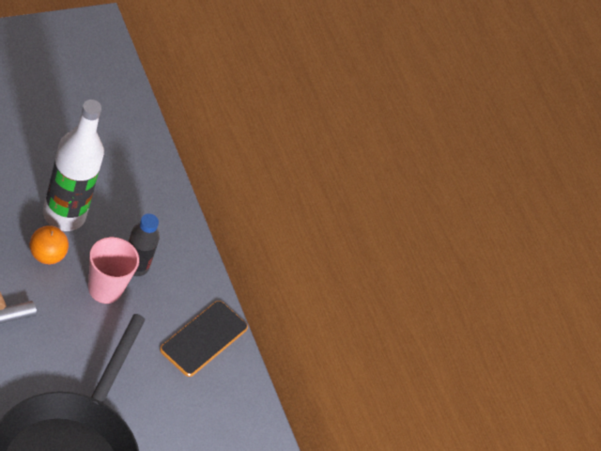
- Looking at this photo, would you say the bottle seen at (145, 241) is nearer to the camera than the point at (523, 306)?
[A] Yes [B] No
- [A] Yes
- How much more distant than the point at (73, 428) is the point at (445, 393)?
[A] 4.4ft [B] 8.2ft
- [A] 4.4ft
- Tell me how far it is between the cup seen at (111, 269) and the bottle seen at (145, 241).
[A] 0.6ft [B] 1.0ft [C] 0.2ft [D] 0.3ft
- [D] 0.3ft
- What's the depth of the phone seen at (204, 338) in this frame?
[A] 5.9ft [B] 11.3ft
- [B] 11.3ft
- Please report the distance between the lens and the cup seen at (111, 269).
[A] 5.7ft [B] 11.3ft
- [B] 11.3ft
